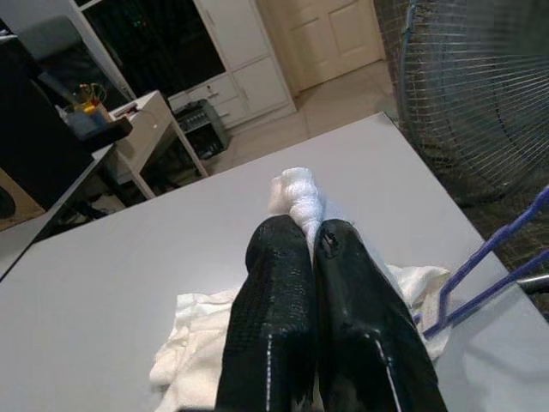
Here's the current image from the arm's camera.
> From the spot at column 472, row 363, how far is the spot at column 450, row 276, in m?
About 0.071 m.
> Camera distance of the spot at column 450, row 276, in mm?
About 282 mm.
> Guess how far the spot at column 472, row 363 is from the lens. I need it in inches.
About 9.1 in.
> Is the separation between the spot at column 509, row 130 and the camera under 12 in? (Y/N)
N.
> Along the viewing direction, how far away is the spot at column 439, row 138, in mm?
About 475 mm.
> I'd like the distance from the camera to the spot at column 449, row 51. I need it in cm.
About 43.4 cm.
